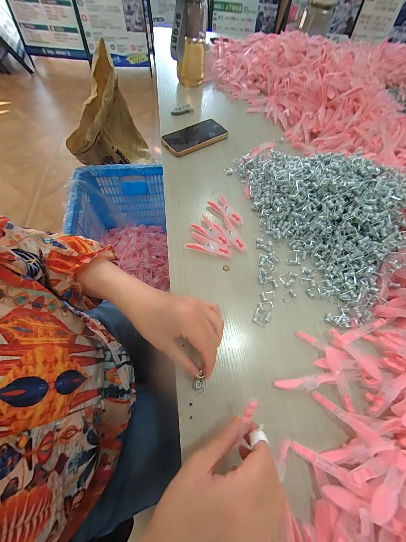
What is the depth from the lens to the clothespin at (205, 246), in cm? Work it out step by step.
Edge pixels: (192, 237), (230, 256)
Real size across the view ≈ 7.3 cm
Apparent size = sqrt((230 - 192)^2 + (256 - 237)^2) = 42 px
Focal length ≈ 200 px
Depth = focal length * real size / apparent size = 200 * 7.3 / 42 = 34.8 cm
